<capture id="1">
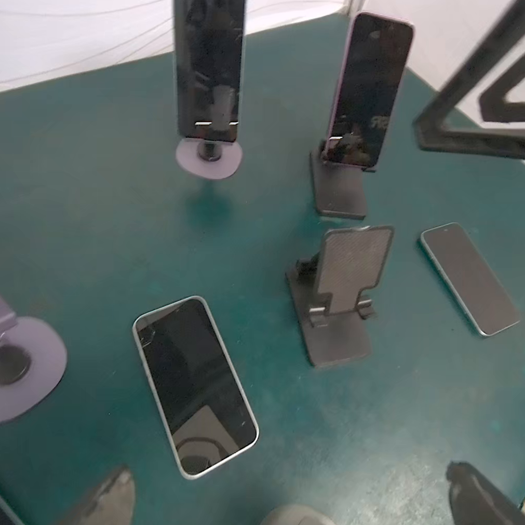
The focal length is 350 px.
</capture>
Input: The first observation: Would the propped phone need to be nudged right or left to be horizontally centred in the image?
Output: left
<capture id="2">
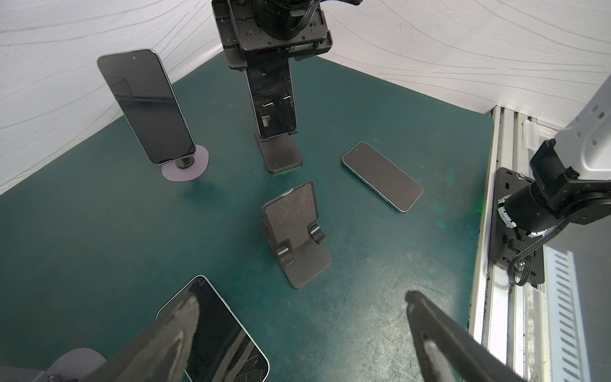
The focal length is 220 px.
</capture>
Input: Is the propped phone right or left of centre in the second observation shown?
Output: left
